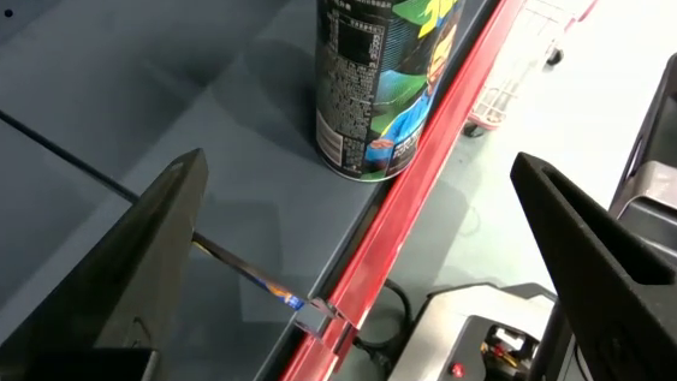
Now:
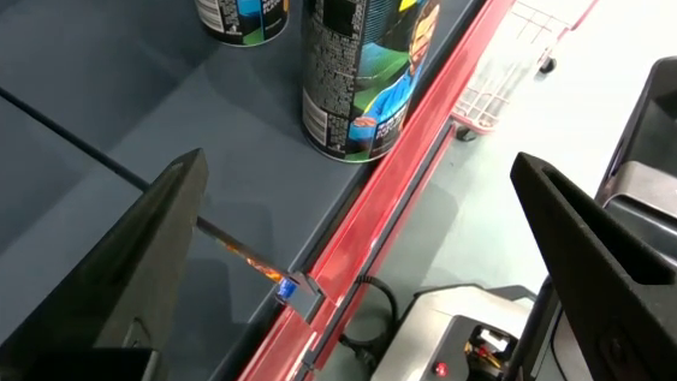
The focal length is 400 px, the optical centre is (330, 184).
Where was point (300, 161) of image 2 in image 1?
[314, 183]
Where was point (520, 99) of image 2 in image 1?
[527, 92]
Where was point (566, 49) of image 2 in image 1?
[573, 40]
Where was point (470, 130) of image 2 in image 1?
[478, 126]
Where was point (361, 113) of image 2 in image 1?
[378, 136]
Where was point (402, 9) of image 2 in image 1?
[421, 35]
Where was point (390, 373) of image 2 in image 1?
[406, 375]
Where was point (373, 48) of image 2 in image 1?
[391, 75]
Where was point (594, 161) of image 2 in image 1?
[606, 153]
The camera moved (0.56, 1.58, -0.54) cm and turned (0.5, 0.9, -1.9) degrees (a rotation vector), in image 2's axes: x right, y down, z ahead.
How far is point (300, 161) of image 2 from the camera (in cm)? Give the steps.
In image 1: (314, 183)
Lens distortion: small
With the camera's turn undone = (314, 183) rotated by (-0.5, -0.9, 1.9) degrees = (308, 186)
Shift in y = 186 − 161 = 25 px
Pixels from centre = 186 − 184 = 2 px
Depth = (focal length × move down − pixels from centre × move ahead) ÷ shift = (400 × 1.58 − 2 × (-0.54)) ÷ 25 = (632 − (-1.08)) ÷ 25 = 633.08 ÷ 25 = 25.3 cm
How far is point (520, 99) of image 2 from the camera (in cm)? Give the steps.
In image 1: (527, 92)
Lens distortion: small
With the camera's turn undone = (527, 92) rotated by (-0.5, -0.9, 1.9) degrees = (522, 103)
Shift in y = 103 − 99 = 4 px, too small to triangulate
Estimated depth ≈ 146.6 cm
